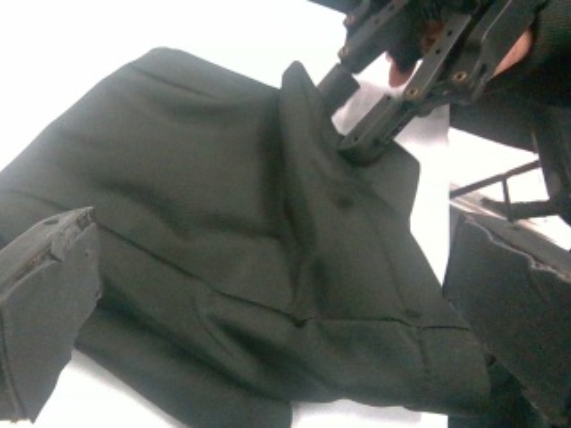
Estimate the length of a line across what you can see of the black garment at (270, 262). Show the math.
Physical size ≈ 23.2 cm
Edges: (54, 123), (483, 398)
Apparent size = √((483 - 54)² + (398 - 123)²) = 510 px
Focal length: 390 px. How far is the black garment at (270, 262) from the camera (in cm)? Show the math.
Depth = focal length × physical size / apparent size = 390 × 23.2 / 510 = 17.7 cm
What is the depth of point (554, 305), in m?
0.064
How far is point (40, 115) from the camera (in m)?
0.216
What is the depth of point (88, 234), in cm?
9.1
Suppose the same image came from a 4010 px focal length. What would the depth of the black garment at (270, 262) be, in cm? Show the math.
Depth = focal length × physical size / apparent size = 4010 × 23.2 / 510 = 182.4 cm
